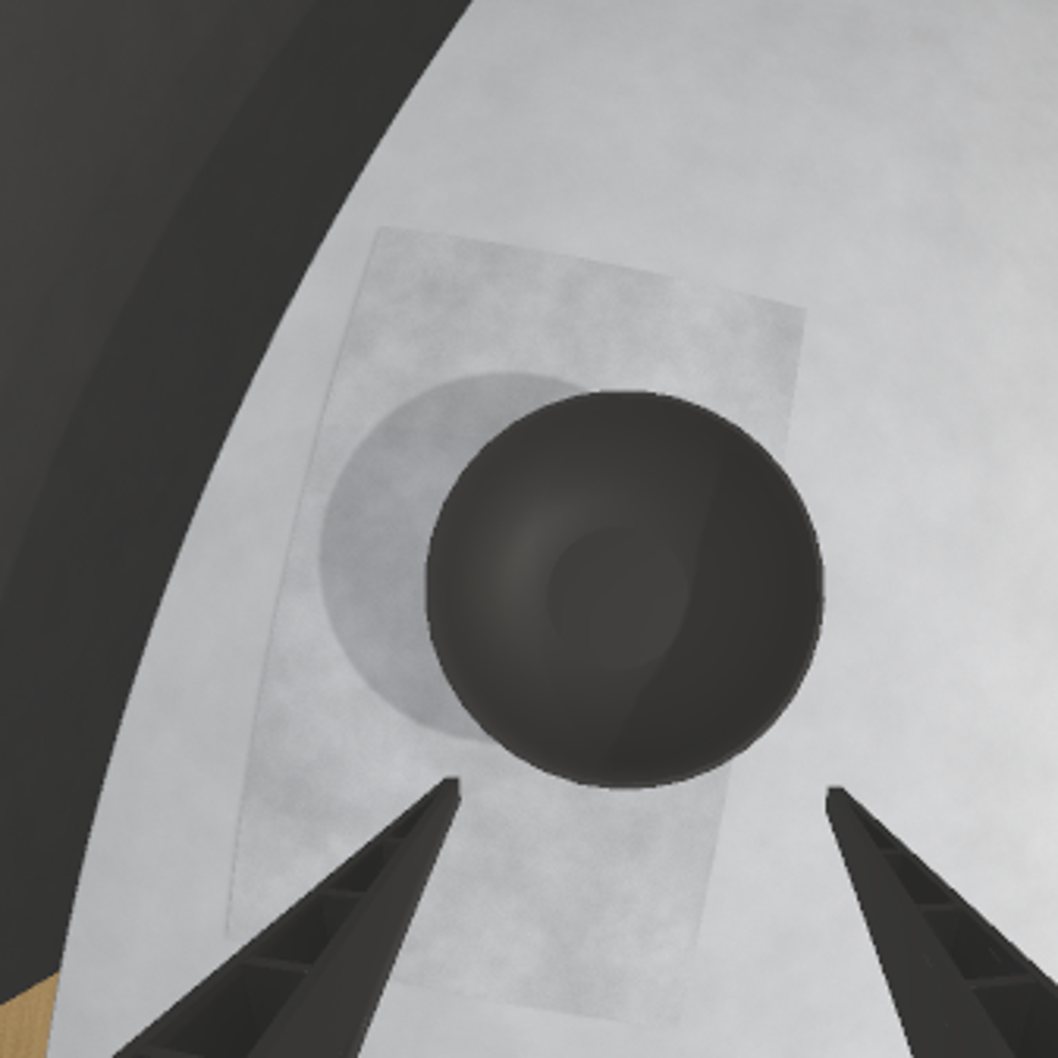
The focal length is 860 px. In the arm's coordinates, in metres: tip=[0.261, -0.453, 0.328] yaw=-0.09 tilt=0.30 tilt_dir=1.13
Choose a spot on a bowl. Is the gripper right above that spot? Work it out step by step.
Bowl: at (623, 588)
Where the gripper would land: (584, 722)
Offset right in the picture ≈ 0.019 m
Offset up in the picture ≈ 0.069 m
Picture right, in the arm's axes = (cos(yaw), sin(yaw)) = (cos(-0.09), sin(-0.09)) = (0.996, -0.090)
Picture up, in the arm's axes = (-sin(yaw), cos(yaw)) = (0.090, 0.996)
Move = offset right × picture right + offset up × picture up = 0.019 × (0.996, -0.090) + 0.069 × (0.090, 0.996) = (0.025, 0.067) m
Goal = tip + move = (0.261, -0.453) + (0.025, 0.067) = (0.286, -0.386) m
Distance to move = √(0.025² + 0.067²) = 0.072 m
Lined up (within 0.02 m)? 0.072 ≥ 0.02, so no
